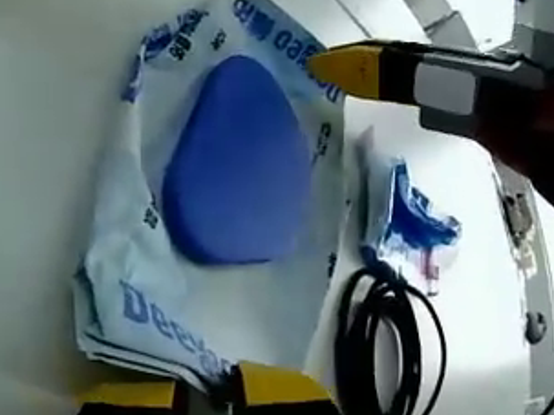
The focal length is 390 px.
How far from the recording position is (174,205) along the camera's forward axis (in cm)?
12.8

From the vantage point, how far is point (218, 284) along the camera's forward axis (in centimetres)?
14.0

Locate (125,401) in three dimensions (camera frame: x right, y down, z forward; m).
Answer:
(-0.036, 0.049, 0.083)

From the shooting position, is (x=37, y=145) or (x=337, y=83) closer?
(x=37, y=145)

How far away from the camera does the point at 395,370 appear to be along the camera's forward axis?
241 mm

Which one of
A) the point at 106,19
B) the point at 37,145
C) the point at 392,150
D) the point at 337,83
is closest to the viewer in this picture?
the point at 37,145

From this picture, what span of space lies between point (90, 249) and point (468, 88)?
175 millimetres

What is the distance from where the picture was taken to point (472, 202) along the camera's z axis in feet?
2.223

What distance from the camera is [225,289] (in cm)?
14.2

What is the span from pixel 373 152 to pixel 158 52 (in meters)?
0.178

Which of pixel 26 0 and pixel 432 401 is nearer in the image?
pixel 26 0

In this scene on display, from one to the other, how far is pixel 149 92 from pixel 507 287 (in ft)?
3.332

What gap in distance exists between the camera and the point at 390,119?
381 millimetres

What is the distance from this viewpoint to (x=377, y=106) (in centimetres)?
36.1

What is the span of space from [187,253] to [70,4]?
0.109 metres

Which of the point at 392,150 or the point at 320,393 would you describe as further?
the point at 392,150

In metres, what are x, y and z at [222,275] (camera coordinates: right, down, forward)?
(-0.020, 0.025, 0.143)

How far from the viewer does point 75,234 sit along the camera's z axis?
10.4 centimetres

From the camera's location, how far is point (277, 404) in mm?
87

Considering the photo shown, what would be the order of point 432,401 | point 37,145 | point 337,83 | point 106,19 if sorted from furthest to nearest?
point 432,401
point 337,83
point 106,19
point 37,145

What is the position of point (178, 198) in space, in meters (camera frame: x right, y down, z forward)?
(-0.033, -0.003, 0.128)

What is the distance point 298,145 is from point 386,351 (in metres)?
0.146

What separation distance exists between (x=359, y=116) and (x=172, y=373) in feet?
0.872
